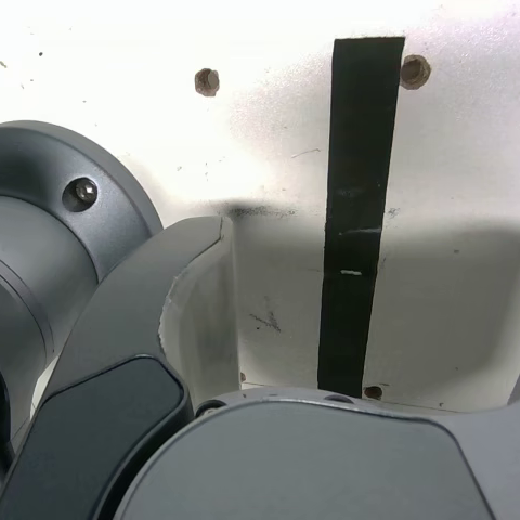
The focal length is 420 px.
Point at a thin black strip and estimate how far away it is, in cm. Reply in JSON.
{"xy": [367, 62], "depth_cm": 12.6}
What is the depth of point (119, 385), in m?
0.071
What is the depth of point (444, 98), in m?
0.126
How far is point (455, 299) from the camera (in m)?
0.160
